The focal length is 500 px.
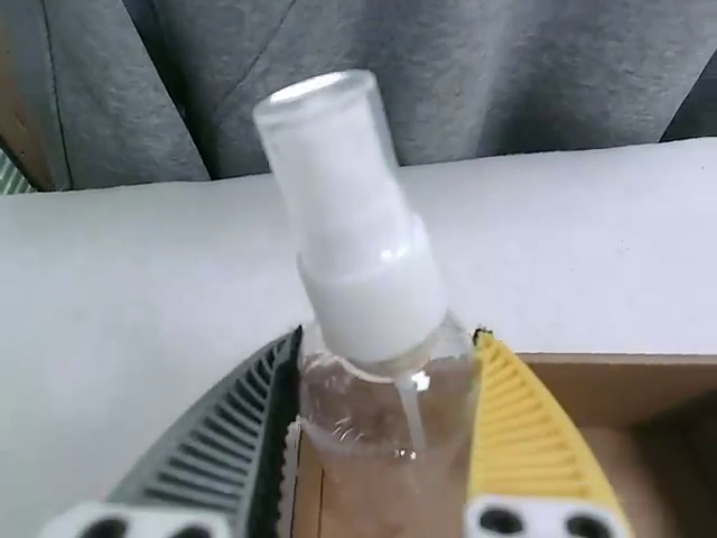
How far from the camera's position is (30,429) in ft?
0.696

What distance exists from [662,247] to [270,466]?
9.13 inches

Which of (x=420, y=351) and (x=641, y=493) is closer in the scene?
(x=420, y=351)

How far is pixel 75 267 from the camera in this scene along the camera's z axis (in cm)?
26.5

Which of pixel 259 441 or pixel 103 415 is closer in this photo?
pixel 259 441

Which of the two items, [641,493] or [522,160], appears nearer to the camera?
[641,493]

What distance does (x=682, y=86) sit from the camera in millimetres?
300

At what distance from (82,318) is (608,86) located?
0.313m

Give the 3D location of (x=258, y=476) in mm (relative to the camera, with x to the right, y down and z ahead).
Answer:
(-18, 35, 88)

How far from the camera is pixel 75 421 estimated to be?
21.3 centimetres

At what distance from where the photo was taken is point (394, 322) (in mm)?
105

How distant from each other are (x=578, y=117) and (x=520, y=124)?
3.6cm

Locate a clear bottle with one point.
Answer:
[370,426]

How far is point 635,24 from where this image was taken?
10.48 inches

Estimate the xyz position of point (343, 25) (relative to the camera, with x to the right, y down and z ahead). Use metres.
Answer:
(-0.008, -0.123, 0.252)

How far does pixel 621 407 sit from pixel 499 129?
0.613 ft

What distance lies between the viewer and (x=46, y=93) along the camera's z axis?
29.3cm

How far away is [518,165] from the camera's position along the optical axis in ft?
0.948
